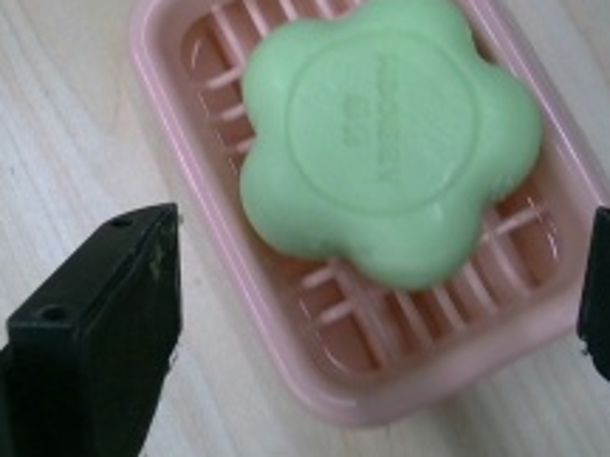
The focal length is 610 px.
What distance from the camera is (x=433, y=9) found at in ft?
0.41

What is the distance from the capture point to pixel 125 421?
77mm

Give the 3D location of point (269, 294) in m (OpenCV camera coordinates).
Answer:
(-0.008, 0.015, 0.141)

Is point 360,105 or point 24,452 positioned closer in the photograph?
point 24,452

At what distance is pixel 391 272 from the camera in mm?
124

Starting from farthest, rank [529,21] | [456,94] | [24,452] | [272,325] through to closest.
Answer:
[529,21], [272,325], [456,94], [24,452]

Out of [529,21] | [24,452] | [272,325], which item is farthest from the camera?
[529,21]

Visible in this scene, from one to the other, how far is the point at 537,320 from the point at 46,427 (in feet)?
0.35

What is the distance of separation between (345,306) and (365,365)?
0.01 m

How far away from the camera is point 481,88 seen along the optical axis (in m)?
0.12

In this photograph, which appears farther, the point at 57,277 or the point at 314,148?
the point at 314,148

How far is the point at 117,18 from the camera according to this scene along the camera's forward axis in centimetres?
18.7

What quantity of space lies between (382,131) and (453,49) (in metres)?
0.02

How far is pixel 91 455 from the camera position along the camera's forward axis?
0.227ft

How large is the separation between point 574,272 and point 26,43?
0.17 m

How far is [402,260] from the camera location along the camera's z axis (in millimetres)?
122

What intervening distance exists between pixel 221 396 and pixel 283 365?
0.138 ft

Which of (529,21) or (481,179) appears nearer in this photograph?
(481,179)

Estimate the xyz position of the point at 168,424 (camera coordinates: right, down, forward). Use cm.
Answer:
(-3.8, 5.5, 17.4)

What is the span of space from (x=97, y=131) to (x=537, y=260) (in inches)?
5.12

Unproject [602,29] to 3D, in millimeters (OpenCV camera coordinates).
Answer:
(85, -57, 170)

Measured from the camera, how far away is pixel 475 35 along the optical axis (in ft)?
0.47

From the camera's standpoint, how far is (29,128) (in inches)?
7.38
